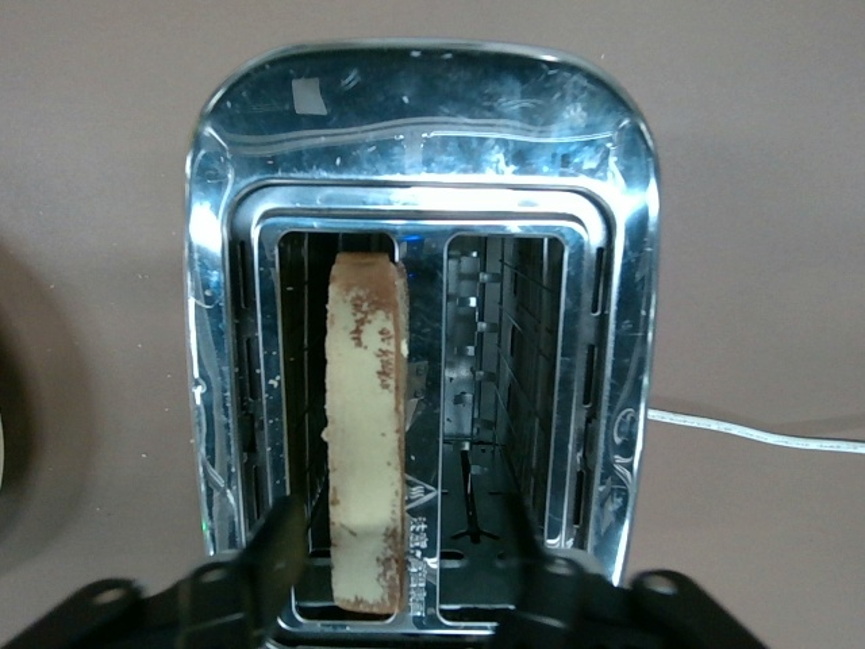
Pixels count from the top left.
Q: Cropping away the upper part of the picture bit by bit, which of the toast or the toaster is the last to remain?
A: The toast.
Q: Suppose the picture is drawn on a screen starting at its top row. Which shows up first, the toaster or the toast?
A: The toaster.
